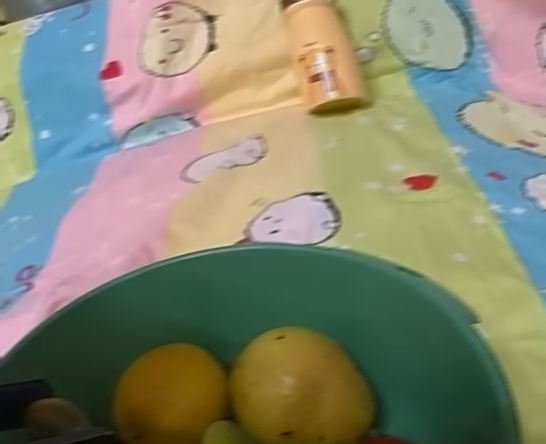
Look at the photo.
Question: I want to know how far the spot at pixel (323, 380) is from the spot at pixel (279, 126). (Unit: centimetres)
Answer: 37.3 cm.

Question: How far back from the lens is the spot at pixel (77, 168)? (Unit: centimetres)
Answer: 58.1 cm.

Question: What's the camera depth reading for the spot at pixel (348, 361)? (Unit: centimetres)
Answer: 21.3 cm.

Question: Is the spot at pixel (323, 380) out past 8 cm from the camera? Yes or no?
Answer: Yes.

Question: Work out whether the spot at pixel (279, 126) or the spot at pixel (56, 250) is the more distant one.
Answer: The spot at pixel (279, 126).

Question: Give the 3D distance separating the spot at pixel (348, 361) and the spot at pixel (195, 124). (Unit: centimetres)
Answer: 48.1 cm.

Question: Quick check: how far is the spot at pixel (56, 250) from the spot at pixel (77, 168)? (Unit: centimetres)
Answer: 19.4 cm.

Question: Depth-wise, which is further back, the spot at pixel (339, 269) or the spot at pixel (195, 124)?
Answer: The spot at pixel (195, 124).

